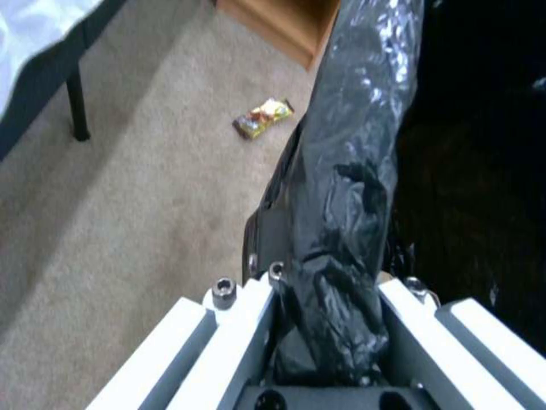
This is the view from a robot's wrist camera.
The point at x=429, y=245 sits 22.5 centimetres from the camera.
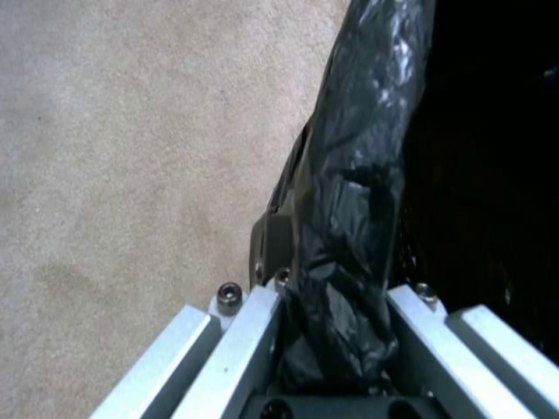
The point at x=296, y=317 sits 7.6 centimetres from the camera.
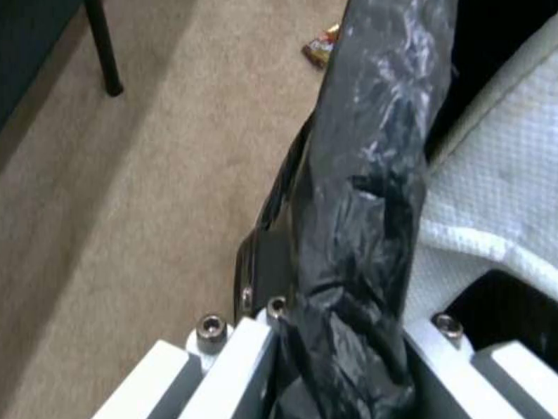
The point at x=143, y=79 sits 62.7 centimetres from the camera.
